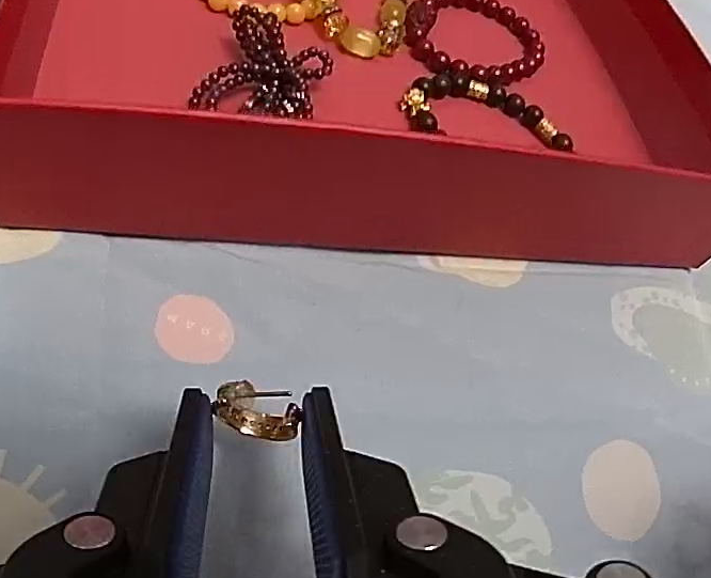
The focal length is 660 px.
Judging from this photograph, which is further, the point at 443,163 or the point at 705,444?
the point at 705,444

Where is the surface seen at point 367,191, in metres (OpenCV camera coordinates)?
(0.003, -0.024, 0.159)

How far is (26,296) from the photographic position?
0.15 m

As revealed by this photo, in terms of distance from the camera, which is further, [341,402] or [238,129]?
[341,402]

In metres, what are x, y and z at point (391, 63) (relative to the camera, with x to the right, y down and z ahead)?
(0.015, -0.082, 0.233)

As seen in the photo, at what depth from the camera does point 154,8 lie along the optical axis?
21.0 cm

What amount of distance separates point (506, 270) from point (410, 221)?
0.04 metres

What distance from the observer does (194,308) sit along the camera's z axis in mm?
162

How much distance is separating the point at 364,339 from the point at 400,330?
11 mm

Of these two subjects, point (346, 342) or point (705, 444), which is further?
point (705, 444)

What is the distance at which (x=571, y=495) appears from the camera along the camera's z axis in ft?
0.56

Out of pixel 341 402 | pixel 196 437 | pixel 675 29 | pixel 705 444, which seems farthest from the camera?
pixel 675 29

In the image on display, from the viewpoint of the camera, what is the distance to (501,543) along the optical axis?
0.16 m

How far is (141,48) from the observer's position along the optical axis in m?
0.20

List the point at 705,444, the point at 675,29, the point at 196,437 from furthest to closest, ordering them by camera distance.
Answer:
the point at 675,29
the point at 705,444
the point at 196,437

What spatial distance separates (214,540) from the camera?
0.14m

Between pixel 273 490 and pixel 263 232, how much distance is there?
6.6 centimetres

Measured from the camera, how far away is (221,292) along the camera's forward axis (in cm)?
16.6

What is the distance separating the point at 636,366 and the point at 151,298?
0.490 ft

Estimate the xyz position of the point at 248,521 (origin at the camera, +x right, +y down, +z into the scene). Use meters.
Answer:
(-0.023, 0.053, 0.141)

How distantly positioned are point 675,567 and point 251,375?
0.452 feet

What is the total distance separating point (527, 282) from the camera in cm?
20.0

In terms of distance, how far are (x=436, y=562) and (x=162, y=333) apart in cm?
10.0
